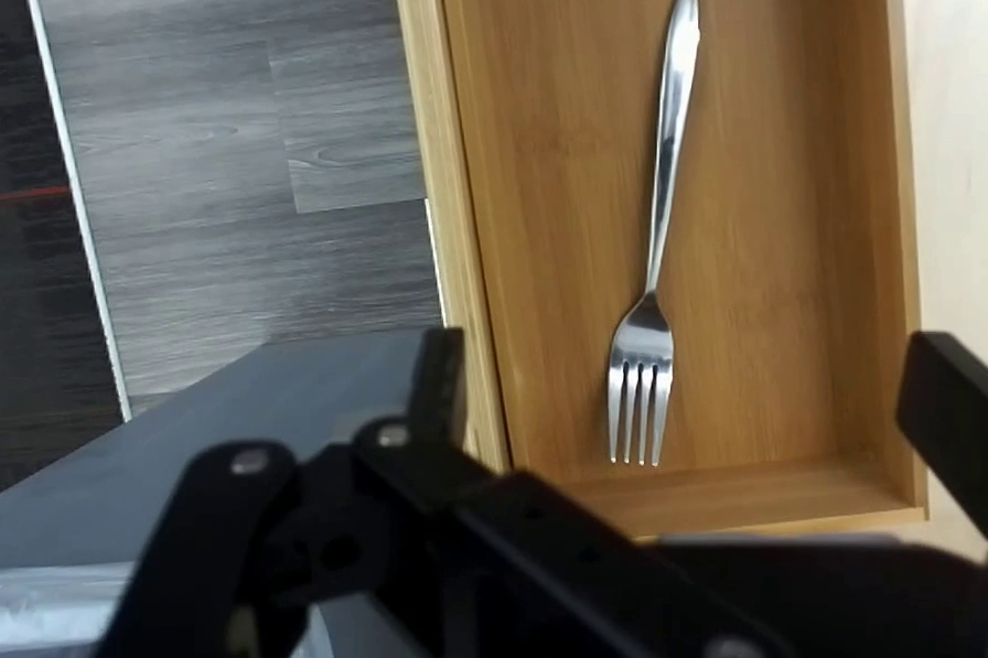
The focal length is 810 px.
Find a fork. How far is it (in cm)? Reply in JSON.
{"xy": [641, 354], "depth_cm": 35.2}
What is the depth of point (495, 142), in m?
0.336
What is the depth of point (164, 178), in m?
1.107
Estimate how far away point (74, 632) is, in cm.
41.5
